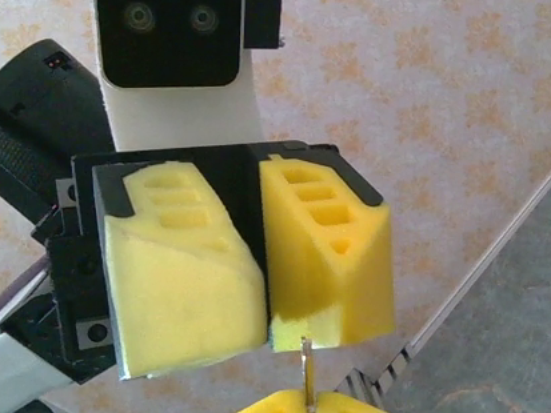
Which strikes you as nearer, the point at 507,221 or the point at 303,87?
the point at 303,87

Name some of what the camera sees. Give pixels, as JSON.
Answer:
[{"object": "thin silvery key", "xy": [307, 367]}]

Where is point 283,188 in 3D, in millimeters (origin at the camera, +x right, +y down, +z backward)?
(2, -5, -136)

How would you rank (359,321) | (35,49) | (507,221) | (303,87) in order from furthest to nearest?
(507,221), (303,87), (35,49), (359,321)

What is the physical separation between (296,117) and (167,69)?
0.51m

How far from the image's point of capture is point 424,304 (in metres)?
0.73

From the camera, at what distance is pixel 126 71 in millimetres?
163

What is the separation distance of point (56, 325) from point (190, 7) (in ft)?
0.63

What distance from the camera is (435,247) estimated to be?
0.71m

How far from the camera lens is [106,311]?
6.91 inches

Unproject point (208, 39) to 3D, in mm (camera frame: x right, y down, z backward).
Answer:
(-21, -52, -167)

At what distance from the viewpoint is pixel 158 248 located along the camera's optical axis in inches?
4.03

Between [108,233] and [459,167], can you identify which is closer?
[108,233]

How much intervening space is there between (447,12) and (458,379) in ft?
1.45

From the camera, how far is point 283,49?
650mm

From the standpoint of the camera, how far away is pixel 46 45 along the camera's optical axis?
0.768ft

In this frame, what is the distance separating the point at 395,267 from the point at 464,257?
0.10 m

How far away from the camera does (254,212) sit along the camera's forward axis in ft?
0.55
